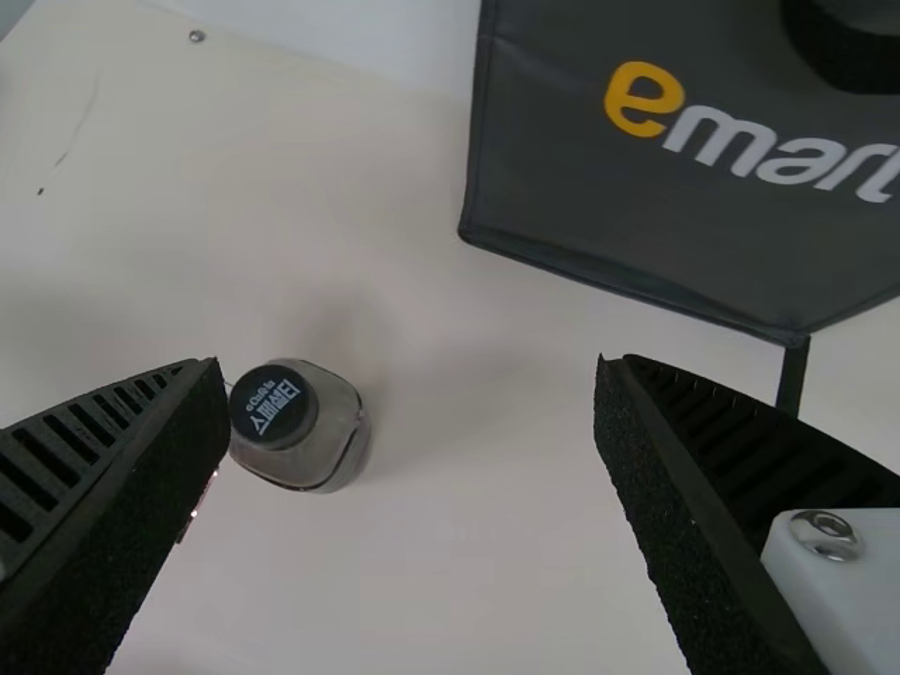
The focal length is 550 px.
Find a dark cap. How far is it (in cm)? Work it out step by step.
Pixel: (273, 404)
Edge pixels: (242, 377), (303, 438)
Apparent span = sqrt((303 - 242)^2 + (438 - 377)^2) = 86 px
Real span: about 4.1 cm
Depth = focal length * real span / apparent span = 550 * 4.1 / 86 = 26.2 cm
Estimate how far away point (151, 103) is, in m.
0.505
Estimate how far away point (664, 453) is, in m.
0.084
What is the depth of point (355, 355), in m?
0.433
